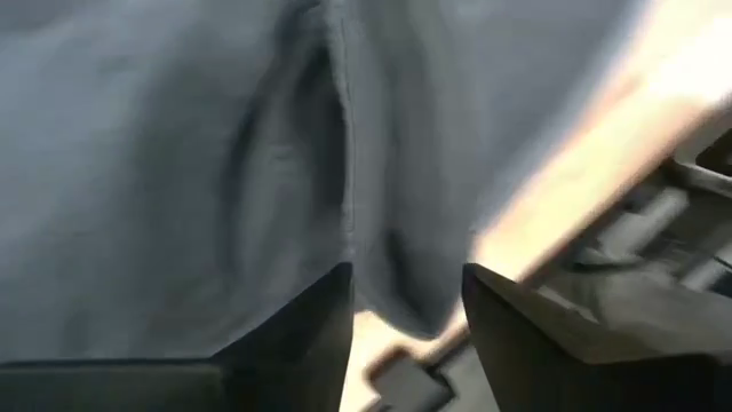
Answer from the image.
Report fingertip-to-cloth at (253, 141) range. [centimetres] Just the number. 6.3
